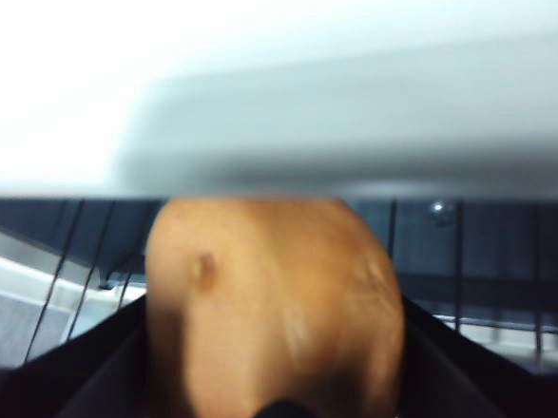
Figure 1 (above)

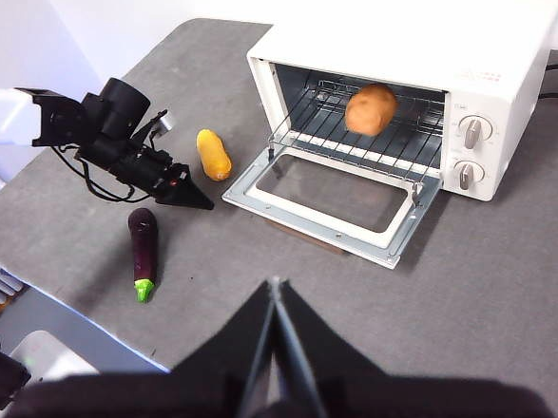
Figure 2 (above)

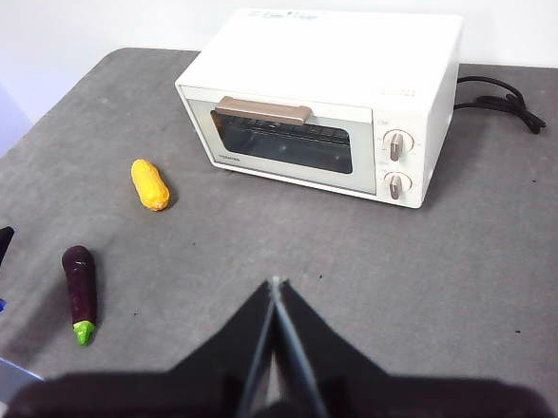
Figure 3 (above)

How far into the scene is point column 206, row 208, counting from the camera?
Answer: roughly 0.731 metres
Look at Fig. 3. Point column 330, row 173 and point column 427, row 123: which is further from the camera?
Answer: point column 330, row 173
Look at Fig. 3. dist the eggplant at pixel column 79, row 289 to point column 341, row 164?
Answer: roughly 0.424 metres
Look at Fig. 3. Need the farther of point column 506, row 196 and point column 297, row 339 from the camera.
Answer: point column 506, row 196
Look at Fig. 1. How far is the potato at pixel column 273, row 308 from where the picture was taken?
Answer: roughly 0.075 metres
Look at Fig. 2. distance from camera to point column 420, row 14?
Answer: roughly 0.576 metres
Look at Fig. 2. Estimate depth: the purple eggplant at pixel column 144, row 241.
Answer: roughly 0.673 metres
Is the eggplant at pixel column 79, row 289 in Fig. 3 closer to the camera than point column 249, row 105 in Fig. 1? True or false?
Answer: false
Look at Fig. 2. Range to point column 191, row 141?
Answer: roughly 0.851 metres
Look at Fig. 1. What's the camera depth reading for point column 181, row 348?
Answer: roughly 0.082 metres
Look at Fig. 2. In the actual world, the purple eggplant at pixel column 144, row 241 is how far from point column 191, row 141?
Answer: roughly 0.261 metres
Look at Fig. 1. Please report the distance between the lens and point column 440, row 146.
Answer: roughly 0.062 metres
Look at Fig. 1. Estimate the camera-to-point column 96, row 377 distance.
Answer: roughly 0.079 metres
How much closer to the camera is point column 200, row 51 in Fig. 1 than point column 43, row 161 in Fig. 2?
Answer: 0.856 metres
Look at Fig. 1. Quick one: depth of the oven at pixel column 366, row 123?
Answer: roughly 0.063 metres
